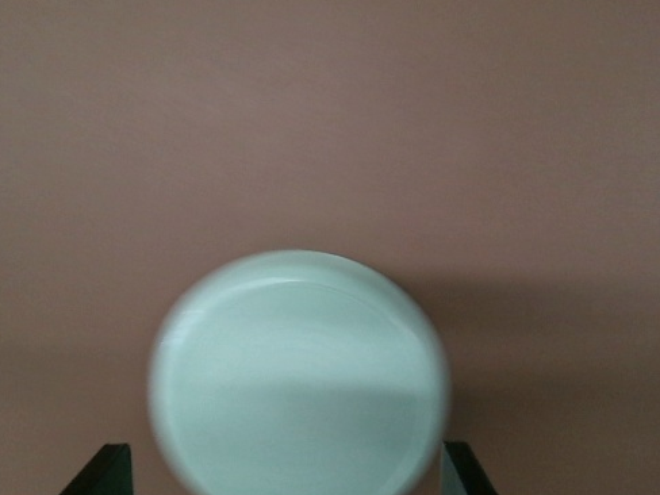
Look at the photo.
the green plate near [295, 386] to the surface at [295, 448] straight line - 4.0cm
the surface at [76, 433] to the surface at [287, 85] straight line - 26.6cm
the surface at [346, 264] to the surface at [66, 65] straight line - 21.1cm
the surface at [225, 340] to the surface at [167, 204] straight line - 9.2cm
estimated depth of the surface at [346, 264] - 32.5cm
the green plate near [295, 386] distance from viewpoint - 30.9cm
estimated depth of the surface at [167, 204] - 32.6cm
